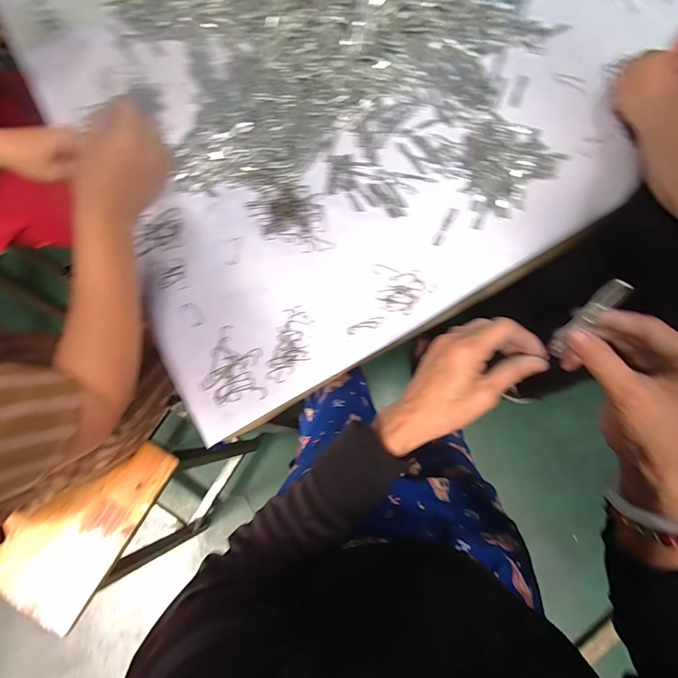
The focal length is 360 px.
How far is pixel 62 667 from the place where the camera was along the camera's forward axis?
3.397 feet

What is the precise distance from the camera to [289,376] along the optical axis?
471 mm

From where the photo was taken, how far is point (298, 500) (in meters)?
0.305

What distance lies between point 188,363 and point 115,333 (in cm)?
11.3

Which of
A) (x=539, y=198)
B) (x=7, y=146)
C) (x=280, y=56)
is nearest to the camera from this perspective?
(x=7, y=146)

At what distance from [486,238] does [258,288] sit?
331 millimetres

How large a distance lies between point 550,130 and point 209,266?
566mm

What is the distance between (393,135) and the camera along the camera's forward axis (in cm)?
56.7

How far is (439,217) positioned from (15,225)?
0.794 meters

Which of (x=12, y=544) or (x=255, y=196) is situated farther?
(x=12, y=544)

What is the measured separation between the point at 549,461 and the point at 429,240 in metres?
0.949

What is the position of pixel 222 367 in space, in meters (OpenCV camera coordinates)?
(-0.153, 0.038, 0.472)

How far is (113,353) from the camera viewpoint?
1.198ft

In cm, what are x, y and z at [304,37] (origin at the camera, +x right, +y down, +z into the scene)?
(-5.5, -48.7, 58.0)

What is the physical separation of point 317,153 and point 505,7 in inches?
17.05

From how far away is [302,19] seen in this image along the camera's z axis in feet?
1.901

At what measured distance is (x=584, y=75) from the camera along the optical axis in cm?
58.0

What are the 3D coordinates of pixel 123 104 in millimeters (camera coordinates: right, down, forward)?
(-202, -219, 337)

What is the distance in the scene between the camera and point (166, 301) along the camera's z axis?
19.50 inches

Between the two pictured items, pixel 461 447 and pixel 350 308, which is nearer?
pixel 350 308

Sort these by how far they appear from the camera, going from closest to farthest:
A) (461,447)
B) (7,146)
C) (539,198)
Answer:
(7,146) → (539,198) → (461,447)

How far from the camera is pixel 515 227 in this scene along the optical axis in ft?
1.696

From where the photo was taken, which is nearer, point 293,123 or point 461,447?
point 293,123
